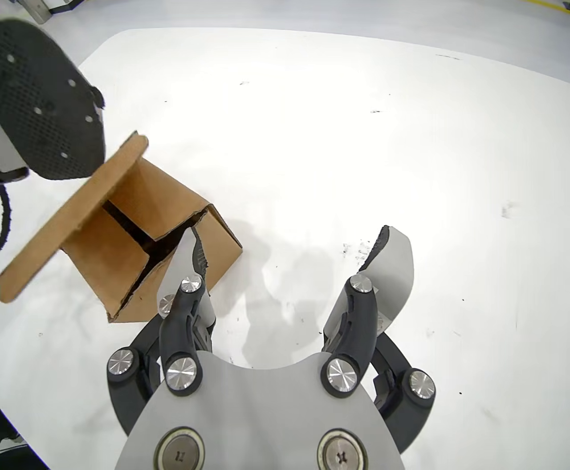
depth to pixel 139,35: 15.4 in
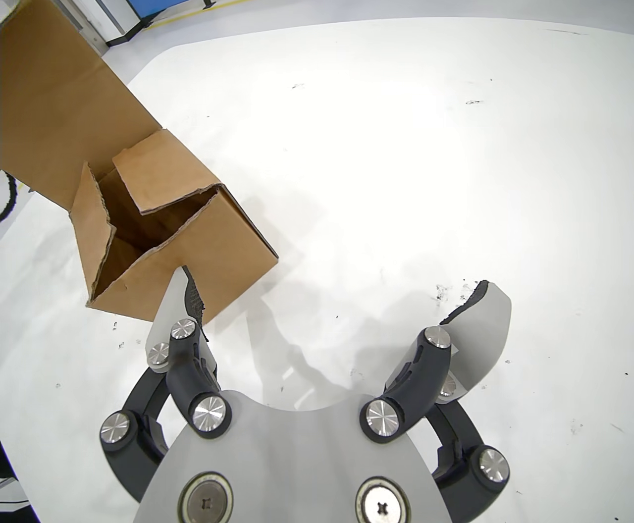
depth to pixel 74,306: 9.1 in
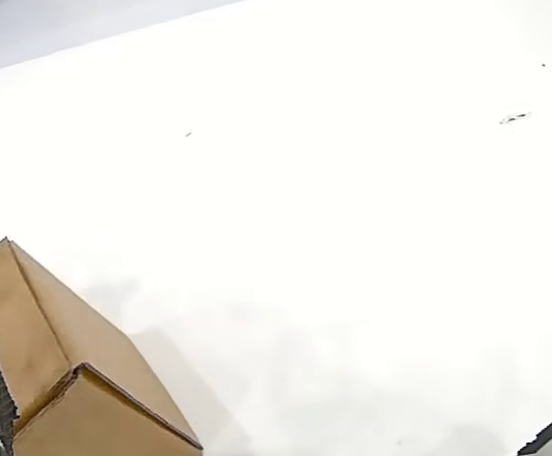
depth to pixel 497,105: 9.5 in
